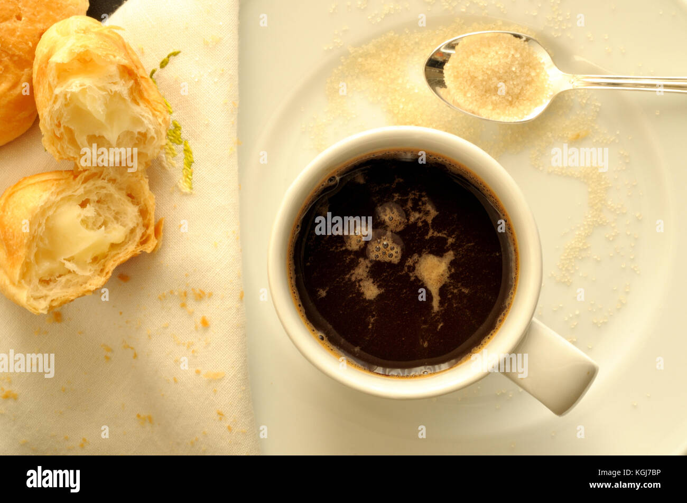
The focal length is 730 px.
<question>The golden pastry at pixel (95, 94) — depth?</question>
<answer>0.206 m</answer>
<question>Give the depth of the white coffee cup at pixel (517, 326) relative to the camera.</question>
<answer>0.194 m</answer>
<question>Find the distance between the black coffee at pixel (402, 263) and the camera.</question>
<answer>0.218 m</answer>
